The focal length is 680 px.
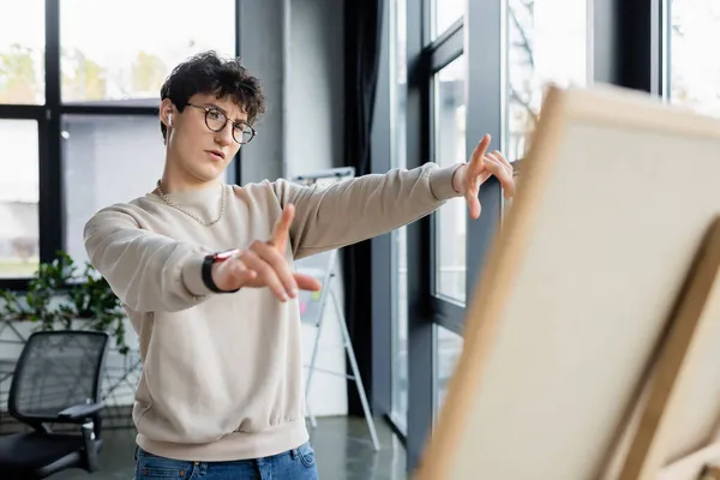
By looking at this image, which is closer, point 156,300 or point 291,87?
point 156,300

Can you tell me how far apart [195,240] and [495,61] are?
5.87 ft

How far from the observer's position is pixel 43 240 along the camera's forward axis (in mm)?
5113

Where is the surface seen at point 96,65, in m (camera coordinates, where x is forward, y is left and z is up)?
(5.19, 2.02, 1.34)

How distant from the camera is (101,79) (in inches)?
205

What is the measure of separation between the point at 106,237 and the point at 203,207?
0.24 metres

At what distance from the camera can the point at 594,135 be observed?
19.9 inches

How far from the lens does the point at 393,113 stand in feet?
15.3

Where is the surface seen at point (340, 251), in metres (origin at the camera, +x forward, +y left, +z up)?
(4.83, 0.14, -0.08)

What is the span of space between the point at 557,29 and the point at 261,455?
175 centimetres

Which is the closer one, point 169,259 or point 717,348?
point 717,348

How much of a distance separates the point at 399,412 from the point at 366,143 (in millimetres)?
1850

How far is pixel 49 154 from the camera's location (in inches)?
201

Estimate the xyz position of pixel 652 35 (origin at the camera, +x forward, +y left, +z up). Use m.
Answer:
(1.68, -0.73, 0.51)

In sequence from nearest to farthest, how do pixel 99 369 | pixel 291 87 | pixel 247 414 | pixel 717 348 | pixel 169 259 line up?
pixel 717 348, pixel 169 259, pixel 247 414, pixel 99 369, pixel 291 87

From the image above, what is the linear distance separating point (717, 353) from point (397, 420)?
397cm

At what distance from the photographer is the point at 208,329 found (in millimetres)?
1236

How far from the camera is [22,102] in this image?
5.09 metres

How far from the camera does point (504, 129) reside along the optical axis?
9.01ft

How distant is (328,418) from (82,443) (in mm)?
2029

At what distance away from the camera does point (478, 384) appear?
0.53 metres

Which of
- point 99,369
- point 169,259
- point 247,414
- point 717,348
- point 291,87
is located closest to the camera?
point 717,348
